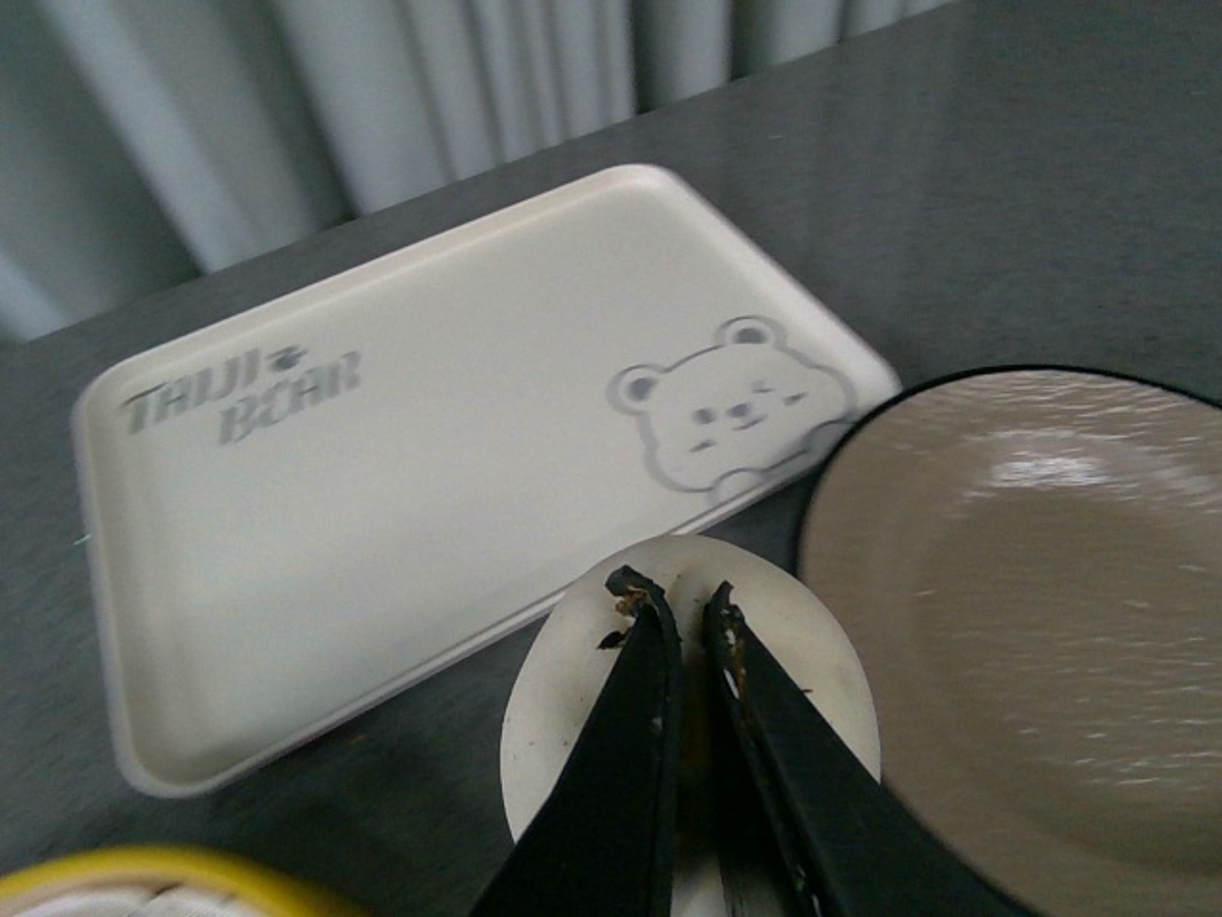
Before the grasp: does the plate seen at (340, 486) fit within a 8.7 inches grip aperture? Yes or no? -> No
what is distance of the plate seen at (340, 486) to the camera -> About 15.2 inches
